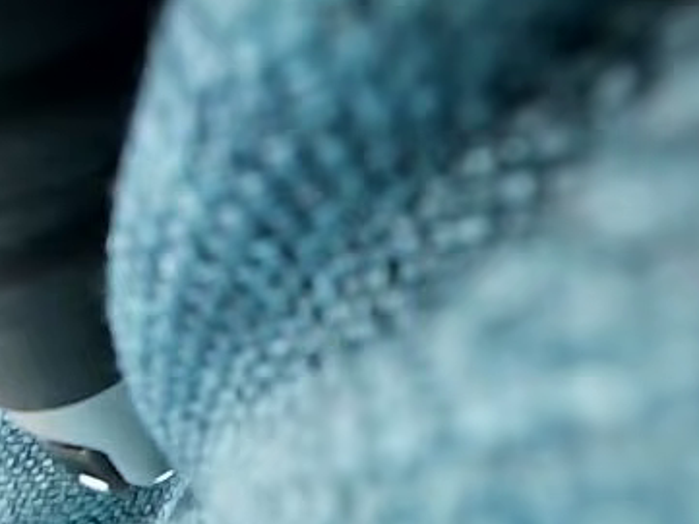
Prompt: Please report the distance between the lens and pixel [266, 515].
Response: Around 6.0cm.

Prompt: Please report the distance between the lens and pixel [163, 72].
Response: Around 4.7cm.

Prompt: Please report the distance between the lens and pixel [279, 182].
Response: Around 4.7cm.

Prompt: Please report the distance between the lens and pixel [568, 22].
Response: Around 4.2cm.

Prompt: Please report the distance between the lens and pixel [614, 432].
Response: Around 4.2cm.

Prompt: Please report the distance between the lens and pixel [388, 254].
Response: Around 5.1cm.

Prompt: Camera distance of pixel [124, 327]?
Response: Around 5.9cm.

Prompt: Now find how far pixel [568, 22] is from pixel [163, 72].
Response: Around 3.1cm.

